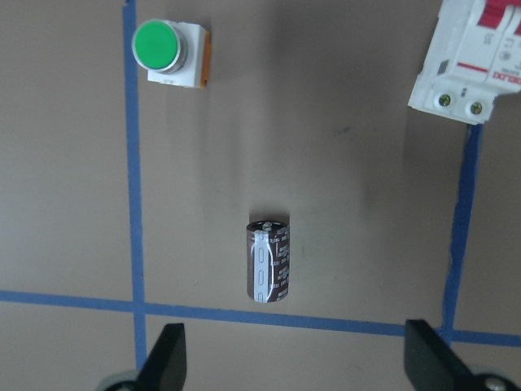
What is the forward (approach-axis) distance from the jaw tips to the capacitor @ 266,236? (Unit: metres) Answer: 0.093 m.
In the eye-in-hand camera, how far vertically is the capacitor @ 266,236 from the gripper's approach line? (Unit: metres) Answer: 0.021 m up.
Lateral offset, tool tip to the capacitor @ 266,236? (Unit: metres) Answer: 0.010 m to the left.
